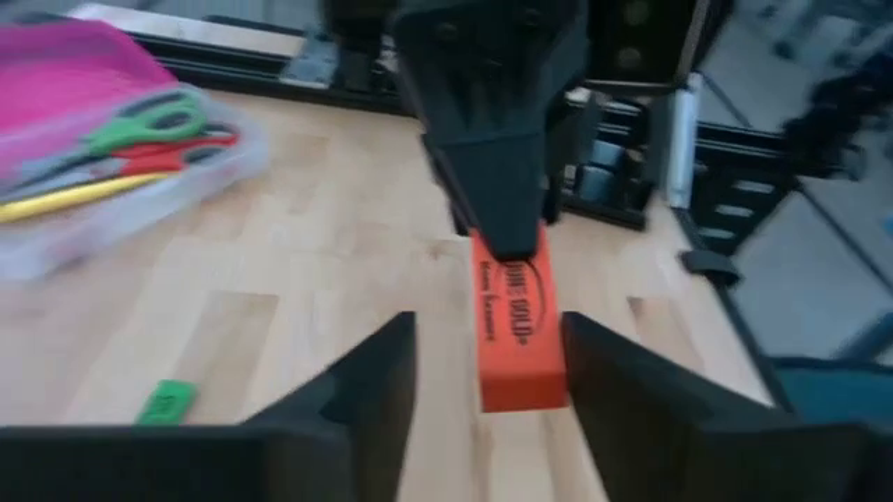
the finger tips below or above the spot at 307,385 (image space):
Above
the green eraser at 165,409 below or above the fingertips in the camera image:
Below
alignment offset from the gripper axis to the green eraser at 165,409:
Left 17.4 cm, down 11.5 cm
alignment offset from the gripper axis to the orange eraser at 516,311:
Right 0.6 cm, up 0.5 cm
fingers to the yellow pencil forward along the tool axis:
24.7 cm
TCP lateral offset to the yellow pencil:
Left 30.4 cm
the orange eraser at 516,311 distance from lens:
11.1 cm
